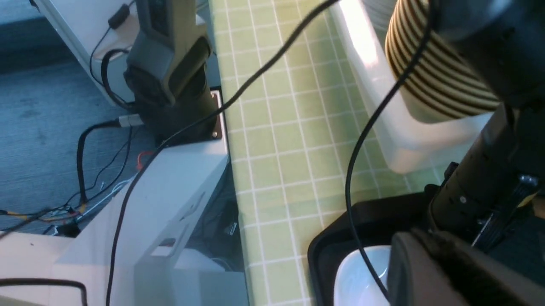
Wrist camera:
As the crow flies, the spot at pixel [19, 269] to the bowl near [362, 276] is 18.7 in.
The bowl near [362, 276] sits 17.2 in from the camera.
The z-distance from the camera to the spot at pixel [159, 147] is 20.6 in.
The range from the camera to the spot at pixel [531, 86] is 8.8 in.
